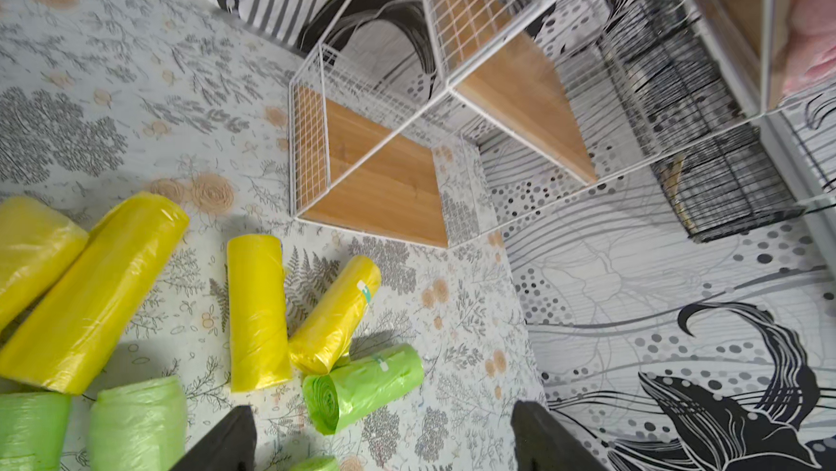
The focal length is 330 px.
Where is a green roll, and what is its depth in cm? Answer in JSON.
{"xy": [344, 394], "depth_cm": 31.6}
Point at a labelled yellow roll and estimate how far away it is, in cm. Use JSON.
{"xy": [261, 368], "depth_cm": 27.7}
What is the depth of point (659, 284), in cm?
60.0
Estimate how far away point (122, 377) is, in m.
0.252
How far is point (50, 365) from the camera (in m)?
0.200
